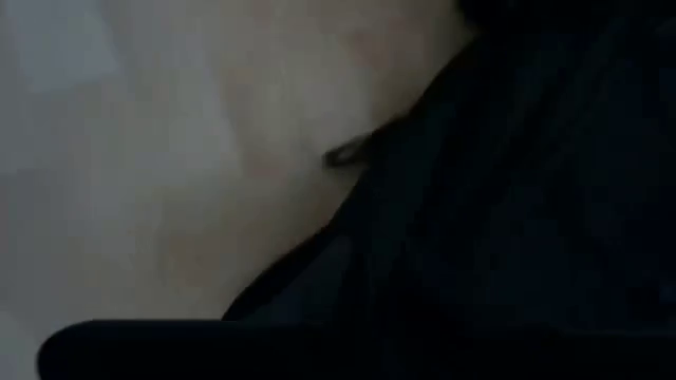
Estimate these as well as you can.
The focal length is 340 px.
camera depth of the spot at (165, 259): 19.2 centimeters
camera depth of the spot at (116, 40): 18.1 centimeters
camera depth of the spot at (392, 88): 22.7 centimeters
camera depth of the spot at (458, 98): 22.1 centimeters
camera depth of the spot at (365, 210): 19.3 centimeters
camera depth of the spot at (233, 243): 20.3 centimeters
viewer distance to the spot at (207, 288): 19.9 centimeters
